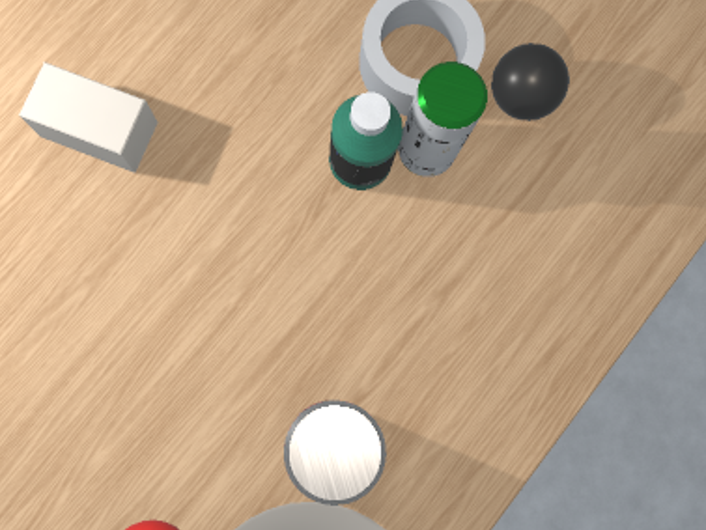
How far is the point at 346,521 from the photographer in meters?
0.635

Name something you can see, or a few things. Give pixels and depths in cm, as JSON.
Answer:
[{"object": "block", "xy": [90, 116], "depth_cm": 64.3}, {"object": "can", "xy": [335, 452], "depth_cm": 55.4}]

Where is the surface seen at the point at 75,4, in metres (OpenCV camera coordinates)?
(-0.258, -0.242, 0.718)

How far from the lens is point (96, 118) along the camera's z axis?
0.643m

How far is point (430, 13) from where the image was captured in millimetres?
711

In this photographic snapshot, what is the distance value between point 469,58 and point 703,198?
0.252m

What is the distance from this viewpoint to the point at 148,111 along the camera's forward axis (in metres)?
0.666

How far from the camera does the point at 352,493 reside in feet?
1.805

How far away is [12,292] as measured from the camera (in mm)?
669

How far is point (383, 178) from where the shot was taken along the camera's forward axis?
0.694 m

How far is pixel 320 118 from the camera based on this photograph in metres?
0.712

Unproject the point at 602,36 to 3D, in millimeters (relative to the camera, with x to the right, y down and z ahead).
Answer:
(235, -216, 741)
